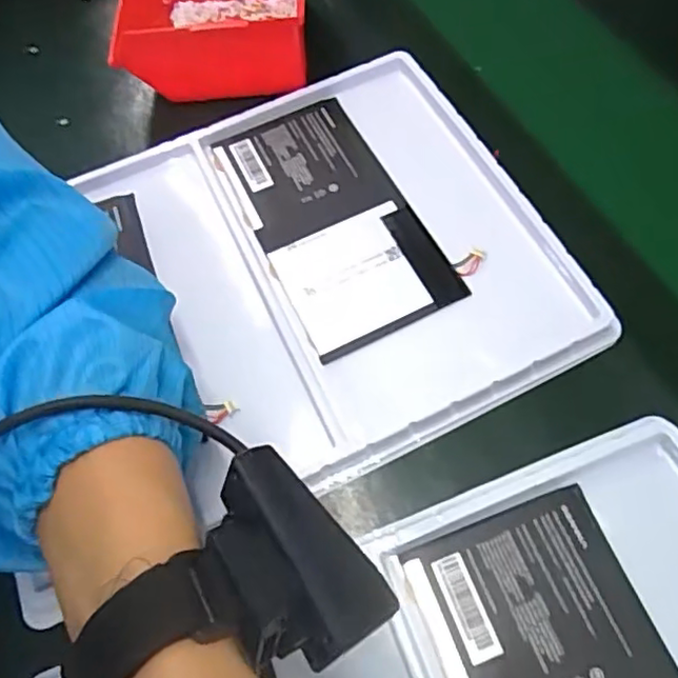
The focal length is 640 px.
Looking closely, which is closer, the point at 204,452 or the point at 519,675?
the point at 519,675

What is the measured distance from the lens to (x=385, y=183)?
393 mm

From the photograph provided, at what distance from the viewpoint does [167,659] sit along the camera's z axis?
186 mm

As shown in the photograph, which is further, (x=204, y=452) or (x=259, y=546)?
(x=204, y=452)

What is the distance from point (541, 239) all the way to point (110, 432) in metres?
0.250

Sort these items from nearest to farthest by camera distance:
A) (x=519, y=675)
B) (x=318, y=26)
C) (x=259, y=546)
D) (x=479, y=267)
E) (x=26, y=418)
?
1. (x=259, y=546)
2. (x=26, y=418)
3. (x=519, y=675)
4. (x=479, y=267)
5. (x=318, y=26)

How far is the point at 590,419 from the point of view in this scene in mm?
335

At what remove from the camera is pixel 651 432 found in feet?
1.052

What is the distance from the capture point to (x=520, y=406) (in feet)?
1.123

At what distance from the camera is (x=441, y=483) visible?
0.327m

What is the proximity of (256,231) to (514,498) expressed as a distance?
0.679ft

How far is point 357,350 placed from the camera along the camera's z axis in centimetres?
35.1

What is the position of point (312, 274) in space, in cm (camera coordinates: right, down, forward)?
(-1.5, -3.8, 36.8)

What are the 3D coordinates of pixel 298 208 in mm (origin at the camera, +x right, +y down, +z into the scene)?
(-24, -81, 391)

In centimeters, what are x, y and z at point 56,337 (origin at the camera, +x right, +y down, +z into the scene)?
(-10.7, -0.2, 24.7)

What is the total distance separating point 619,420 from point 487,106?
0.246 meters

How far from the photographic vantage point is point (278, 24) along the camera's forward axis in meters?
0.394

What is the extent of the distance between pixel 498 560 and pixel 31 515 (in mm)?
198

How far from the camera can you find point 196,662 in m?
0.186

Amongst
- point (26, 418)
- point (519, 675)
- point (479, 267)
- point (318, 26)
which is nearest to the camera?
point (26, 418)

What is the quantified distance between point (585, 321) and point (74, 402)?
0.250 m

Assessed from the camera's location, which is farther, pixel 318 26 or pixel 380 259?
pixel 318 26

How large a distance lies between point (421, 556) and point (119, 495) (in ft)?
0.491
